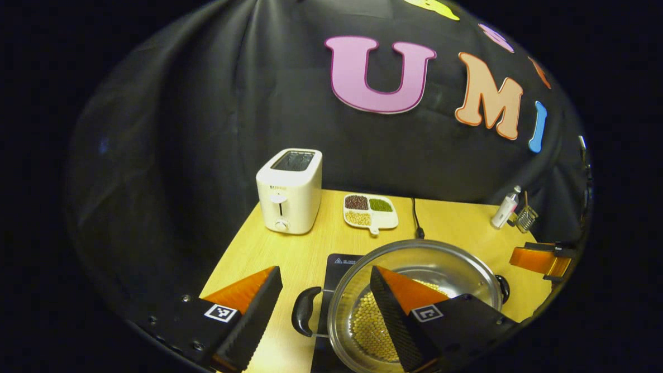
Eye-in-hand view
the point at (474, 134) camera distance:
42.0 centimeters
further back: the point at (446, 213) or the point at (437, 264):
The point at (446, 213)
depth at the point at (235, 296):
8.0 centimeters
